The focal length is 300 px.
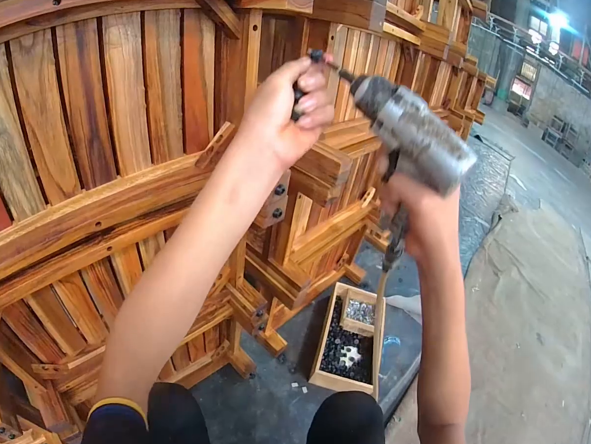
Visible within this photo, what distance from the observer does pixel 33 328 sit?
1.059 feet

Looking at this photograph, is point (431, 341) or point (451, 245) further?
point (431, 341)

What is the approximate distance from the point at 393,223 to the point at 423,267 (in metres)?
0.060

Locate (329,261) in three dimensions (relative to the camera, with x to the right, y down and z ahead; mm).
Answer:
(125, 142, 1091)

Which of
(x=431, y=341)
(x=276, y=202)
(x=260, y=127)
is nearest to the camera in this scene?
(x=260, y=127)

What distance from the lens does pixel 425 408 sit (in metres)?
0.304

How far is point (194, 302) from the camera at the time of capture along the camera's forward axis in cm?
26.2

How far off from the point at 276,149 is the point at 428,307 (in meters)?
0.226

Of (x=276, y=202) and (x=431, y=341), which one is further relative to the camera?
(x=276, y=202)

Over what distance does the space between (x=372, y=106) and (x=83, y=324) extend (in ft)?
1.731

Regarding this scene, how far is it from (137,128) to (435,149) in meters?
0.331

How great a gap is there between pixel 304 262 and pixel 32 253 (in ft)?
2.127

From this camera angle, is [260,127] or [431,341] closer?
[260,127]

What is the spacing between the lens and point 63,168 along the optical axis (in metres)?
0.273

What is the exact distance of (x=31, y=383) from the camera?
304 mm

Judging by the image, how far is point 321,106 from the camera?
0.882 ft

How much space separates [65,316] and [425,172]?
0.532 meters

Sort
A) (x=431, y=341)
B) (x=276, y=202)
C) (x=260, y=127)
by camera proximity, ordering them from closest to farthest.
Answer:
(x=260, y=127) < (x=431, y=341) < (x=276, y=202)

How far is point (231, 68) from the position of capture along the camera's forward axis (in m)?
0.368

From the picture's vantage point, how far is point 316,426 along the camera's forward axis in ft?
1.303

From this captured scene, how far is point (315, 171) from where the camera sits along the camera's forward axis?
0.509 m

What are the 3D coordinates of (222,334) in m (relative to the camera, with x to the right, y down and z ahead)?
(-0.193, 0.308, 0.768)

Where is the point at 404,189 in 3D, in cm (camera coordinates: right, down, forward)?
(9.8, -3.0, 25.6)
